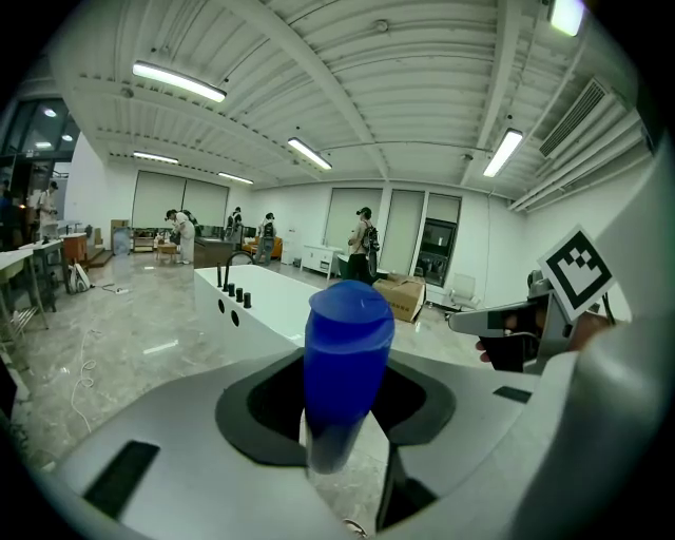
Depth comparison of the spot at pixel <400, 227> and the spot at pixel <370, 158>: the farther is the spot at pixel <400, 227>.
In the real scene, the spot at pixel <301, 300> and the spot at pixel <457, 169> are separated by 3.79 m, point to point.
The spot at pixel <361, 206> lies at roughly 4.16 m from the camera.
